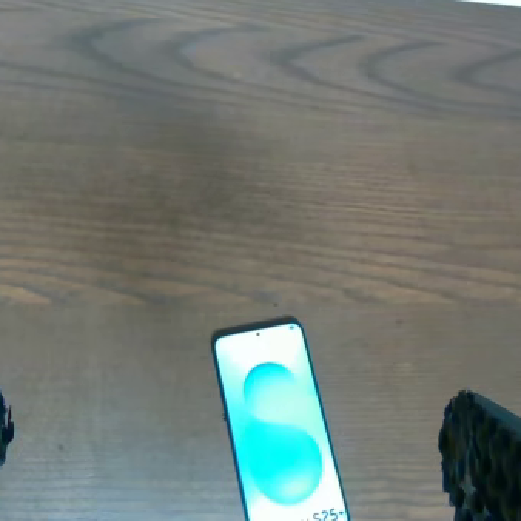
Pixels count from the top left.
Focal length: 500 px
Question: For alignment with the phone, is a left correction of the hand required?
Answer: No.

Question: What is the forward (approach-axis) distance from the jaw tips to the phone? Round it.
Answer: 23 centimeters.

